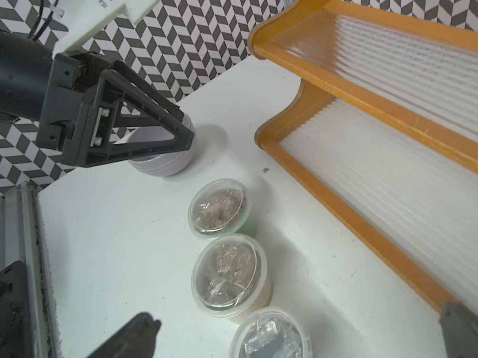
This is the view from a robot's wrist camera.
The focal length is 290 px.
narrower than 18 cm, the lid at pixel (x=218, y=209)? yes
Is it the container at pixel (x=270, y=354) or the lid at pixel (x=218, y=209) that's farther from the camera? the lid
